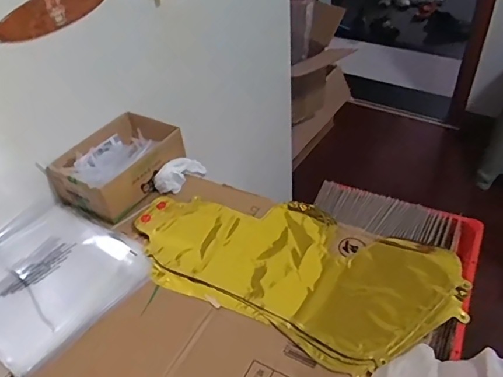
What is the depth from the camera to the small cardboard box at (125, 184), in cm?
74.1
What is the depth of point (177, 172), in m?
0.733
